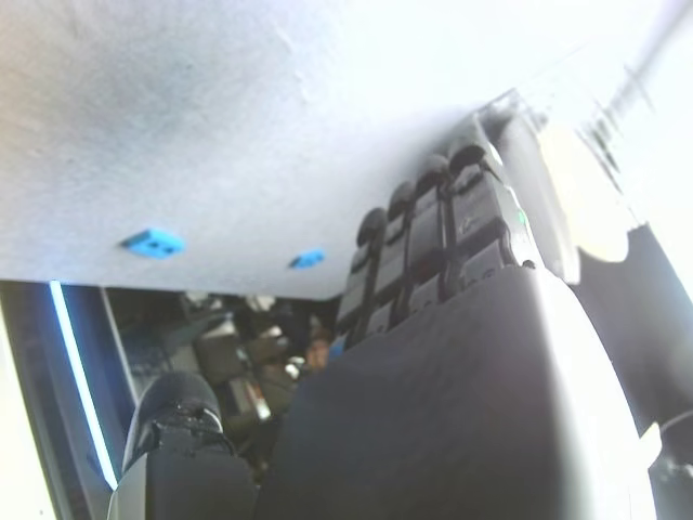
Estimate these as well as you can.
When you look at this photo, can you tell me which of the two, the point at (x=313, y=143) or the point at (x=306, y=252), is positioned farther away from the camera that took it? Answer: the point at (x=306, y=252)
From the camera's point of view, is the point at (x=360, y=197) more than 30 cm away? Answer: yes
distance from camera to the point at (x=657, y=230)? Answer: 53 cm
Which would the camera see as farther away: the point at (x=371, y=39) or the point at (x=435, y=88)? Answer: the point at (x=435, y=88)
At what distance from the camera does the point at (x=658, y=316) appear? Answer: 56 cm
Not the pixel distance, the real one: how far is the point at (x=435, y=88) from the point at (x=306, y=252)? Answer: 30 cm
